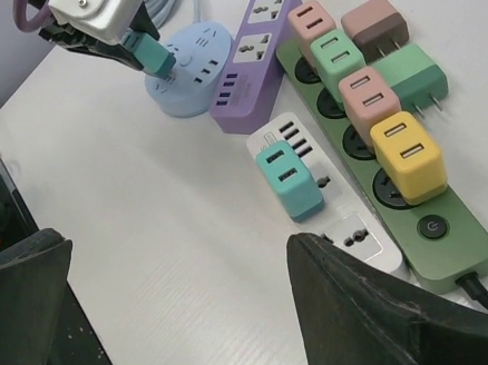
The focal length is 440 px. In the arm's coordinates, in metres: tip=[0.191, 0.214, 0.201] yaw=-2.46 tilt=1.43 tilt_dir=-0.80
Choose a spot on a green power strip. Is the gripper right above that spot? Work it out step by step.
Green power strip: pixel (443, 242)
Spot straight below the gripper: (335, 339)
Offset right in the picture ≈ 0.079 m
Offset up in the picture ≈ 0.044 m
Picture right, in the arm's axes = (cos(yaw), sin(yaw)) = (cos(-2.46), sin(-2.46)) = (-0.777, -0.630)
Picture up, in the arm's axes = (-sin(yaw), cos(yaw)) = (0.630, -0.777)
Move = offset right · picture right + offset up · picture up = 0.079 · (-0.777, -0.630) + 0.044 · (0.630, -0.777) = (-0.034, -0.084) m
Target = tip + move = (0.191, 0.214) + (-0.034, -0.084) = (0.157, 0.130) m
Distance to move = √((-0.034)² + (-0.084)²) = 0.091 m
Lined up (within 0.02 m)? 0.091 ≥ 0.02, so no
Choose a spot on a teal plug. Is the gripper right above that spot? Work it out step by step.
Teal plug: pixel (284, 171)
Spot straight below the gripper: (335, 339)
Offset right in the picture ≈ 0.003 m
Offset up in the picture ≈ 0.093 m
Picture right, in the arm's axes = (cos(yaw), sin(yaw)) = (cos(-2.46), sin(-2.46)) = (-0.777, -0.630)
Picture up, in the arm's axes = (-sin(yaw), cos(yaw)) = (0.630, -0.777)
Move = offset right · picture right + offset up · picture up = 0.003 · (-0.777, -0.630) + 0.093 · (0.630, -0.777) = (0.056, -0.074) m
Target = tip + move = (0.191, 0.214) + (0.056, -0.074) = (0.247, 0.140) m
Distance to move = √(0.056² + (-0.074)²) = 0.093 m
Lined up (within 0.02 m)? 0.093 ≥ 0.02, so no
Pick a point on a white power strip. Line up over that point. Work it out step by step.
White power strip: pixel (344, 222)
Spot straight below the gripper: (335, 339)
Offset right in the picture ≈ 0.025 m
Offset up in the picture ≈ 0.069 m
Picture right, in the arm's axes = (cos(yaw), sin(yaw)) = (cos(-2.46), sin(-2.46)) = (-0.777, -0.630)
Picture up, in the arm's axes = (-sin(yaw), cos(yaw)) = (0.630, -0.777)
Move = offset right · picture right + offset up · picture up = 0.025 · (-0.777, -0.630) + 0.069 · (0.630, -0.777) = (0.024, -0.069) m
Target = tip + move = (0.191, 0.214) + (0.024, -0.069) = (0.215, 0.145) m
Distance to move = √(0.024² + (-0.069)²) = 0.073 m
Lined up before moving (within 0.02 m)? 0.073 ≥ 0.02, so no
